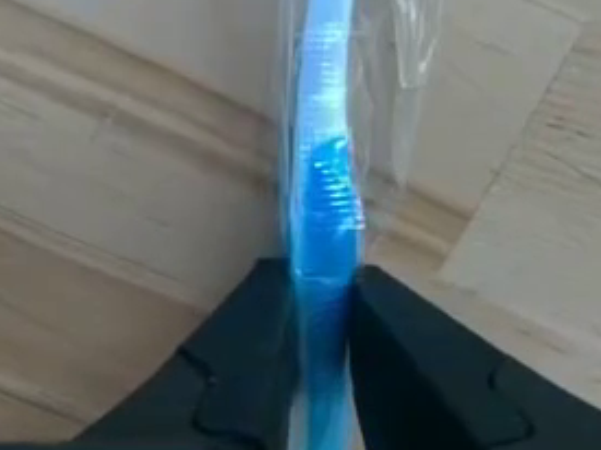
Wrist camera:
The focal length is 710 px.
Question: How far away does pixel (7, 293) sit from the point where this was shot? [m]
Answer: Approx. 0.104 meters

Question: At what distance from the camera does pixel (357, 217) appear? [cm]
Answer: Approx. 9.3 centimeters

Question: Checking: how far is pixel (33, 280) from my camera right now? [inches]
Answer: Approx. 4.1 inches

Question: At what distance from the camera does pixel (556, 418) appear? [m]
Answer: Approx. 0.063 meters

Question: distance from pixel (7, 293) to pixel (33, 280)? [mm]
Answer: Approx. 5 millimeters

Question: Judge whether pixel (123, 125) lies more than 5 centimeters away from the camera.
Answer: Yes

